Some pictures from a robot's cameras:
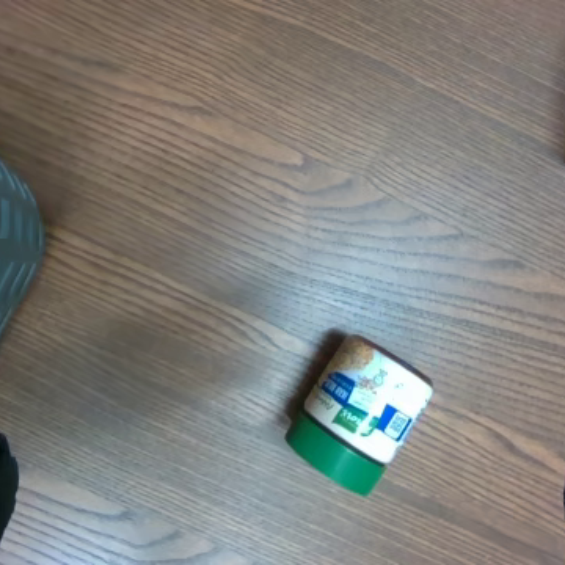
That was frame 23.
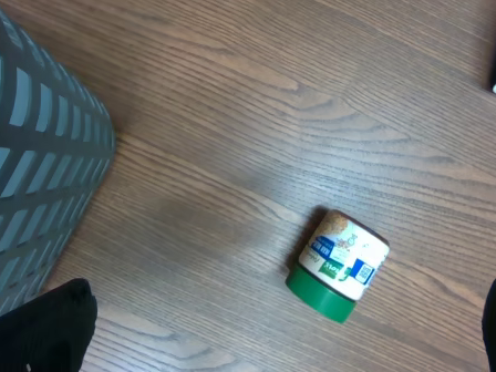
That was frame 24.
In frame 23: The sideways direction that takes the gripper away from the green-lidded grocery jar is left.
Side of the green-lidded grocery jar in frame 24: right.
